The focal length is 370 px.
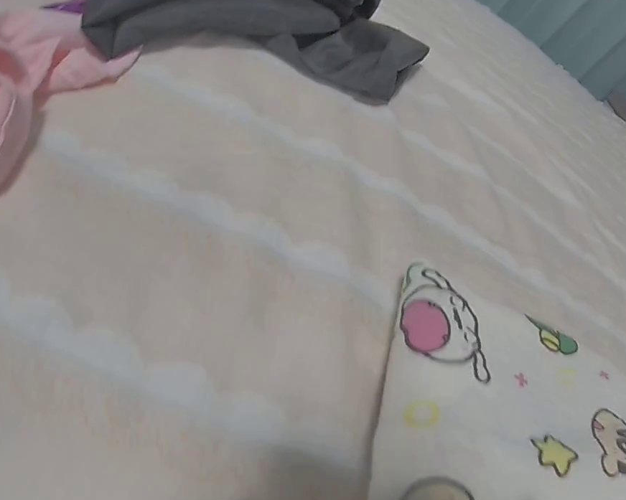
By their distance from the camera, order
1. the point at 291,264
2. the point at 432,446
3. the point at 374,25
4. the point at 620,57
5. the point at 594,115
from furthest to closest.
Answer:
the point at 620,57 → the point at 594,115 → the point at 374,25 → the point at 291,264 → the point at 432,446

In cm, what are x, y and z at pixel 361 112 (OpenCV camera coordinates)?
(3.1, -10.0, 26.9)

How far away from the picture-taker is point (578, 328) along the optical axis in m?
0.218

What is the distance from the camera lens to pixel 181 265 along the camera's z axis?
155mm

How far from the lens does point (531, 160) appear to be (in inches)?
13.72

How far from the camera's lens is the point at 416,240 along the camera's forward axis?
209mm

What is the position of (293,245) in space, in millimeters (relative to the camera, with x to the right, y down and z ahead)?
(-9, -2, 178)

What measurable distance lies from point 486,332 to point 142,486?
0.142m

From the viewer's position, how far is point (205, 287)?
0.499 feet

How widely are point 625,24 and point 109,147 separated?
1.620 meters

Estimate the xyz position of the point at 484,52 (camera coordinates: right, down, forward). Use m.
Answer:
(0.256, -0.336, 0.545)

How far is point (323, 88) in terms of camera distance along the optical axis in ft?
0.894

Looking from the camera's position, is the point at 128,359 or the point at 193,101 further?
the point at 193,101

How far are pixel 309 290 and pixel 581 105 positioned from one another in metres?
0.881

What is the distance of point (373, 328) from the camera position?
16.4 cm

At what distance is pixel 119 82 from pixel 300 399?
0.205 metres

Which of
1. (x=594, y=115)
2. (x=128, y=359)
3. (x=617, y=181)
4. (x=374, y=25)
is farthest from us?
(x=594, y=115)

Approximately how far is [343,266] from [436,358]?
0.067 meters

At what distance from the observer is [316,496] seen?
0.372 ft

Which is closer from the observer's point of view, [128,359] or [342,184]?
[128,359]

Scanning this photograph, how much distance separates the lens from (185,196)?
177mm

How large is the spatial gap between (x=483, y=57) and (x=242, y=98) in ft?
1.495

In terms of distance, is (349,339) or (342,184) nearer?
(349,339)
